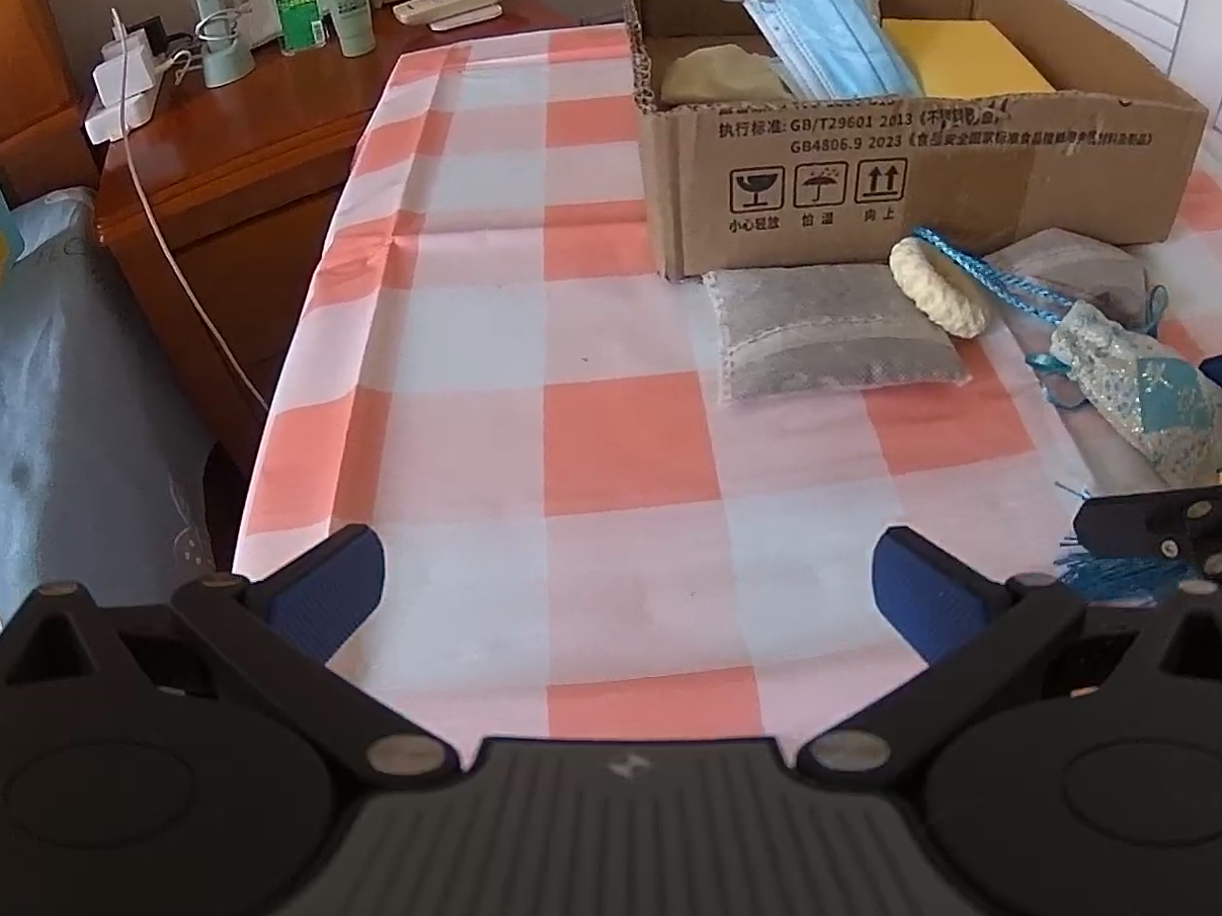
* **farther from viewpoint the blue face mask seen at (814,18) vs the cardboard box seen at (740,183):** blue face mask
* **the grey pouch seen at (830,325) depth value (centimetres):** 25.2
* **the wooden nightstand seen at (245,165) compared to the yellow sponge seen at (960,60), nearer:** yellow sponge
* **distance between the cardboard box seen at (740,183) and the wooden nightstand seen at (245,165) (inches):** 17.3
